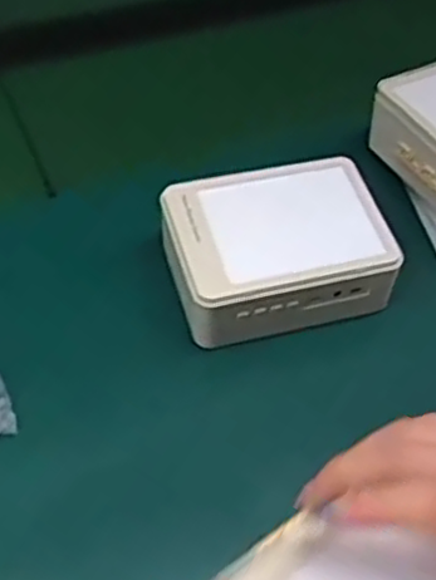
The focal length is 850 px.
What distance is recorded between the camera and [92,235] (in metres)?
0.65

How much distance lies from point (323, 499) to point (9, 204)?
0.38m

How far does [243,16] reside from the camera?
0.83 m

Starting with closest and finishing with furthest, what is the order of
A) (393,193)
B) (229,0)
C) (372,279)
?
1. (372,279)
2. (393,193)
3. (229,0)

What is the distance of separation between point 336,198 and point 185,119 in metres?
0.24

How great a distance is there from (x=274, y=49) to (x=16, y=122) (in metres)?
0.27

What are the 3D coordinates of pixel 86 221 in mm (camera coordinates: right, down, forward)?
(-99, -52, 652)

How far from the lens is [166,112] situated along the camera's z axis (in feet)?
2.51

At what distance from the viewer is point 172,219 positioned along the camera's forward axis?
21.96 inches

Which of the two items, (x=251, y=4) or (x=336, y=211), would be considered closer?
(x=336, y=211)

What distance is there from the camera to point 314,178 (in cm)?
57.9

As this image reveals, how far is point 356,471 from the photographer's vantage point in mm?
358

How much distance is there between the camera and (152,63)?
30.11 inches

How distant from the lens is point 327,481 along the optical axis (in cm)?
36.5

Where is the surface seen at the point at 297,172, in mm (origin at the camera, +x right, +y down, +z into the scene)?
(55, -81, 582)

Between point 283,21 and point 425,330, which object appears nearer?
point 425,330

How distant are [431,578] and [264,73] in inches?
22.04

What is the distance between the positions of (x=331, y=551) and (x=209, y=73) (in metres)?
0.53

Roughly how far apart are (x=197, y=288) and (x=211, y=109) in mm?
294

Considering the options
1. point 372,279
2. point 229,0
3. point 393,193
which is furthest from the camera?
point 229,0

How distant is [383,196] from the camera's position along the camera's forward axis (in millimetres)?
649

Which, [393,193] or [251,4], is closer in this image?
[393,193]

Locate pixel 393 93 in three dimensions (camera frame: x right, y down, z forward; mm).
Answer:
(131, -146, 622)
